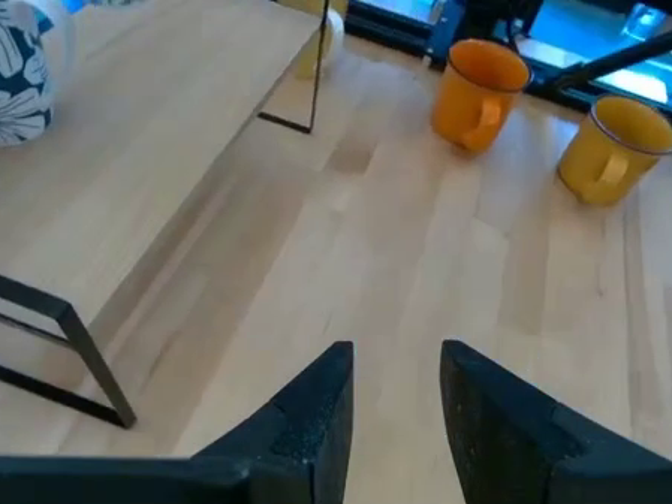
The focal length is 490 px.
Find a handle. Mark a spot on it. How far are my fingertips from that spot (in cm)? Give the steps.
Where the fingertips would meet: pixel (395, 359), depth ~ 11.0 cm
Handle: pixel (484, 133), depth ~ 61.0 cm
Forward = object depth - fingertip depth = 61.0 - 11.0 = 50.0 cm
Right of the fingertips ~ 15.9 cm
Down from the fingertips ~ -19.7 cm
Straight-line distance = sqrt(forward**2 + right**2 + down**2) = sqrt(50.0**2 + 15.9**2 + (-19.7)**2) = 56.0 cm
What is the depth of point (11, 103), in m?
0.309
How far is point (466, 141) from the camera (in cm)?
63.4
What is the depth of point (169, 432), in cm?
38.1
